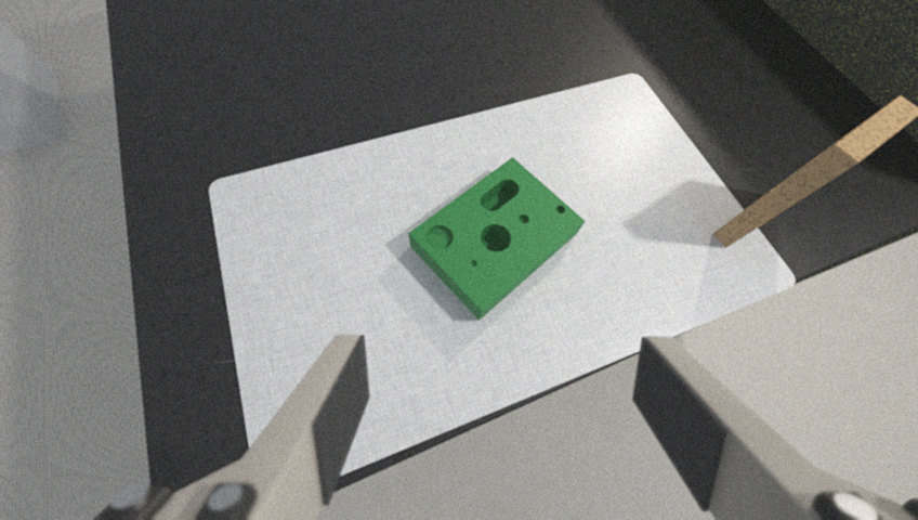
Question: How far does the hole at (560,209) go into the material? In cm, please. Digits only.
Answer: 0.7

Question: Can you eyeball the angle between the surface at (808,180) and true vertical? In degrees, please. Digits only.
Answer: 0

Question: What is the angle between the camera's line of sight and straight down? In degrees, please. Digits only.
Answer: 24

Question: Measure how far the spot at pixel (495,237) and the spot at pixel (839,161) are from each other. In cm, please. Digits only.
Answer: 30.6

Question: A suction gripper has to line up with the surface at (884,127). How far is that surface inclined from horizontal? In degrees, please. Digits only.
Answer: 0

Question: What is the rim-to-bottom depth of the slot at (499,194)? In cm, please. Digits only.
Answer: 2.5

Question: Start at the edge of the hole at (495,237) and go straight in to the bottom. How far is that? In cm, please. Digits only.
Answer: 2.7

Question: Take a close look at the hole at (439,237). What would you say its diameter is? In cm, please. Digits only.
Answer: 2.9

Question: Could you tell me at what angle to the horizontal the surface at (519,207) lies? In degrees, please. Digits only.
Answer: 0

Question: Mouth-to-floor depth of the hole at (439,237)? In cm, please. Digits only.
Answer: 0.7

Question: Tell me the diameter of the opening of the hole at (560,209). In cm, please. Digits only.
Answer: 1.0

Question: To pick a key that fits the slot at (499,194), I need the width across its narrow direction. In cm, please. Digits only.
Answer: 2.5

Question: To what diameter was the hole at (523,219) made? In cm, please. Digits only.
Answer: 1.2

